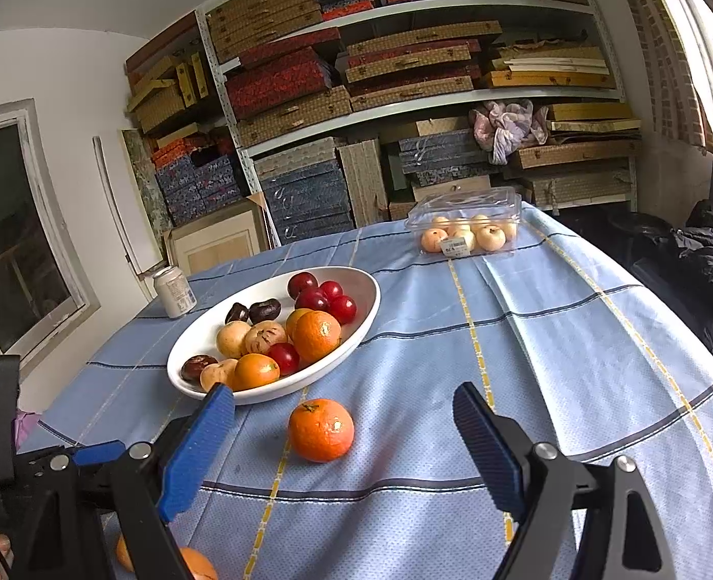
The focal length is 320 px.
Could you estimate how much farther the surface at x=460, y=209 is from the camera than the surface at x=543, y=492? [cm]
38.4 cm

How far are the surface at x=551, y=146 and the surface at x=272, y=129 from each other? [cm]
118.2 cm

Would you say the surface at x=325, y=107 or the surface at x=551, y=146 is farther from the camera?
the surface at x=325, y=107

